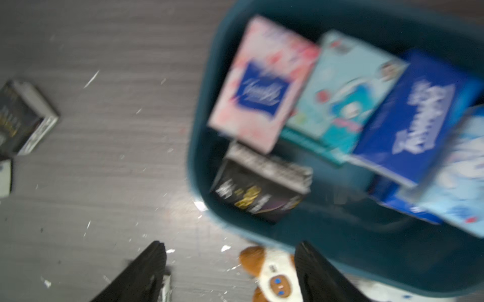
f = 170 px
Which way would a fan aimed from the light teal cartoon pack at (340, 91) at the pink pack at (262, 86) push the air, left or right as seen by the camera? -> left
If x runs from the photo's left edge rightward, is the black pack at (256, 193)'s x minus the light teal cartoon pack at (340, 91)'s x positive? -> no
